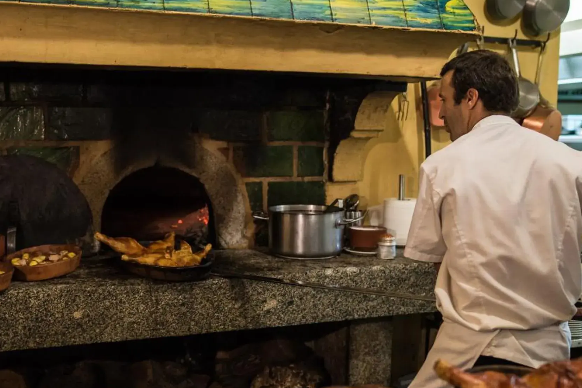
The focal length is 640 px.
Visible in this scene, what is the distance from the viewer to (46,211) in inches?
130

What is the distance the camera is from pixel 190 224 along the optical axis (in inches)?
151

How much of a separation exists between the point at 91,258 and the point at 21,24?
128 centimetres

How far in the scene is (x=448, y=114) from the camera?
8.22 ft

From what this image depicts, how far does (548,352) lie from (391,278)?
1100 mm

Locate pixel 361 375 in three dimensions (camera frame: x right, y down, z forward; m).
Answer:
(0.37, 0.97, 3.37)

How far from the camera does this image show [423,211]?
232 cm

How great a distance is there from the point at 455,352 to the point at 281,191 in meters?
1.79

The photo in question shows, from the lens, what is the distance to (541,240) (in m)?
2.15

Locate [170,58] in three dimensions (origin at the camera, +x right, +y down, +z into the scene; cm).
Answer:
(-54, -60, 285)

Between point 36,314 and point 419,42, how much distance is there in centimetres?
222

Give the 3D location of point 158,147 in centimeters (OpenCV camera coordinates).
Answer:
(-73, -25, 350)

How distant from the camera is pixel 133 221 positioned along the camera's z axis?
150 inches

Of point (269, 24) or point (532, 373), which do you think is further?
point (269, 24)

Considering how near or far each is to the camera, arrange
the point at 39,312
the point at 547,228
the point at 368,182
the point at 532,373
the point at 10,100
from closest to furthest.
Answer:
1. the point at 532,373
2. the point at 547,228
3. the point at 39,312
4. the point at 10,100
5. the point at 368,182

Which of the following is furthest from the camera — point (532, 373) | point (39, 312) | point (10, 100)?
point (10, 100)

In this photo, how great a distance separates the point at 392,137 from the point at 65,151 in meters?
2.00

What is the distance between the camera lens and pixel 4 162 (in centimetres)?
322

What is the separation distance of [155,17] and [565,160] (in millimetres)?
1718

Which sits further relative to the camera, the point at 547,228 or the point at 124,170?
the point at 124,170

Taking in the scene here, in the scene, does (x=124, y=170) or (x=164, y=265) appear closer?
(x=164, y=265)

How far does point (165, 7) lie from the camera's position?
2.72 metres

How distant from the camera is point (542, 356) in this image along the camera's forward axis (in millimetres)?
2209
